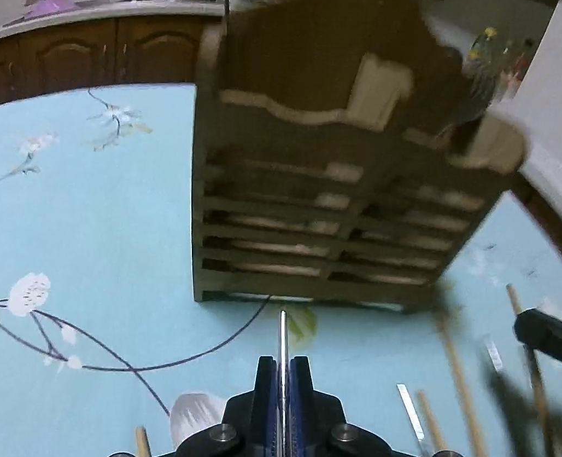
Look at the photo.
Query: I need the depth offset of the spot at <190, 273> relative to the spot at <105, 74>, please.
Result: -75.1 centimeters.
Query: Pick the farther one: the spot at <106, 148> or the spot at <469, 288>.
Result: The spot at <106, 148>.
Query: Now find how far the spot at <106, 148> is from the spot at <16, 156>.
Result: 9.5 centimeters.
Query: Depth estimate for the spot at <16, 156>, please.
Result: 24.6 centimeters.
